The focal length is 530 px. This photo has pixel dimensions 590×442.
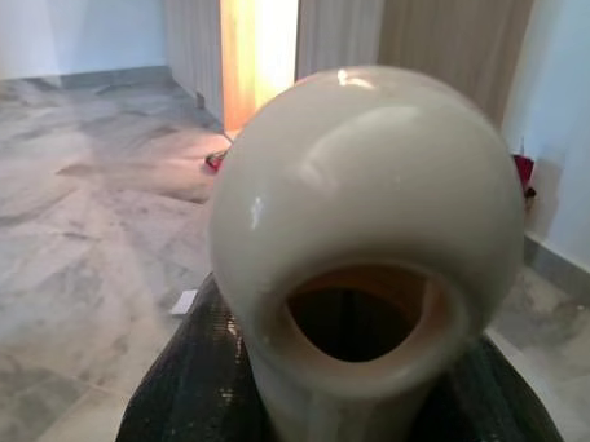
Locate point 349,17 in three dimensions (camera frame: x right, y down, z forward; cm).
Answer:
(12.8, -47.2, 125.3)

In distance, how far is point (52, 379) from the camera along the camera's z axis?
1.012m

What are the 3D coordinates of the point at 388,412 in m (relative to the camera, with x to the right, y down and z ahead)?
(0.011, 0.022, 0.059)

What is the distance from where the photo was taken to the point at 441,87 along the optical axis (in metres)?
0.060

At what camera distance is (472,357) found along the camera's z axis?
6.6cm

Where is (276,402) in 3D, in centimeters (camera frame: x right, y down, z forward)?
(-0.2, 2.1, 5.9)

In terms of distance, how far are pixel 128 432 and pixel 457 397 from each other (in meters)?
0.039

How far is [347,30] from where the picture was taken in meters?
1.268

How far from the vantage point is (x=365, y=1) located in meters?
1.188

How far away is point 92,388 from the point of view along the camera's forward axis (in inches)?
39.36

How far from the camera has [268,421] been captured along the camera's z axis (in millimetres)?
63

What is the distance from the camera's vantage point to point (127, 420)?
2.41 inches

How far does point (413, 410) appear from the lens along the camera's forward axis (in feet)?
0.202

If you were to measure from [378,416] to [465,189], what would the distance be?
0.089 ft
